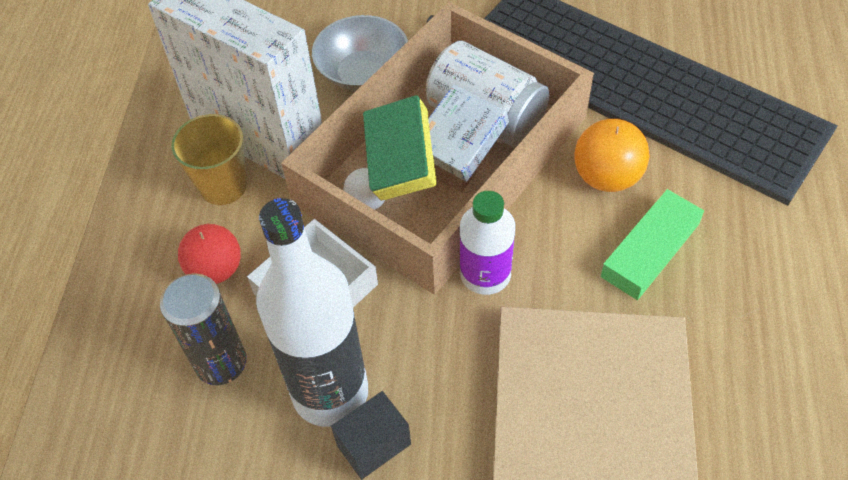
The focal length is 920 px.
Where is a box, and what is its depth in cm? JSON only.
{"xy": [464, 131], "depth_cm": 98.1}
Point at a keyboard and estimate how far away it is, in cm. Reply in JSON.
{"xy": [678, 98], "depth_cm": 107.8}
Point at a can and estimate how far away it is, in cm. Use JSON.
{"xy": [203, 328], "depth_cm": 81.5}
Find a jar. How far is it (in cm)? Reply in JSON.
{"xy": [490, 87], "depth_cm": 101.0}
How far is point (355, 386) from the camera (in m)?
0.85
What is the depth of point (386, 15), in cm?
119.6
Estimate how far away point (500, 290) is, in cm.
96.2
